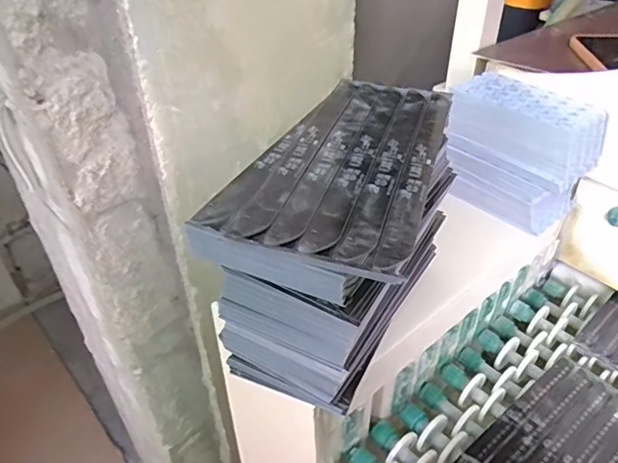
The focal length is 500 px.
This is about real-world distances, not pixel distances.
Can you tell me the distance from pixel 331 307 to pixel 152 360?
24.44 inches

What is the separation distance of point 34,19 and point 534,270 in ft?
1.992

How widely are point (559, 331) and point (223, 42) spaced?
0.534 meters

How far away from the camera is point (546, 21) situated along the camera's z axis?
78.5cm

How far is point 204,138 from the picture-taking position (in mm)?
658

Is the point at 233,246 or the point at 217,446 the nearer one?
the point at 233,246

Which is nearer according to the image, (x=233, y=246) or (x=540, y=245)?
(x=233, y=246)

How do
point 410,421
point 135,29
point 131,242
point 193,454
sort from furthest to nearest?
point 193,454, point 131,242, point 135,29, point 410,421

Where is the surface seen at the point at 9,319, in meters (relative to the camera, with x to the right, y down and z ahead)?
(-1.165, 0.345, 2.008)

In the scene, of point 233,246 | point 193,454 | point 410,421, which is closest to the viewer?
point 233,246

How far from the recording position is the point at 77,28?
514 millimetres

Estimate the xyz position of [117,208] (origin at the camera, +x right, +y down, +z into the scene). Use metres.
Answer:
(-0.245, -0.029, 0.656)

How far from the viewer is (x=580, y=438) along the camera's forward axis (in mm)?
454

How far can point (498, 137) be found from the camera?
540 millimetres

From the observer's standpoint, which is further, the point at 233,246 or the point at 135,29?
the point at 135,29

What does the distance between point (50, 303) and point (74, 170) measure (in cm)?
175.3

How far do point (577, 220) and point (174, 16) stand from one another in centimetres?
52.5

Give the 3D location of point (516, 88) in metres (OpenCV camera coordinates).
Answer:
(0.234, -0.161, 0.563)

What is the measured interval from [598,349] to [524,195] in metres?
0.191

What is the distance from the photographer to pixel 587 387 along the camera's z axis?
0.500 metres

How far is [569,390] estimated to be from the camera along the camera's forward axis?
0.498 metres

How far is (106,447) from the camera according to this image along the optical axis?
1887mm

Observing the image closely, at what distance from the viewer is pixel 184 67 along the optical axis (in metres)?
0.613
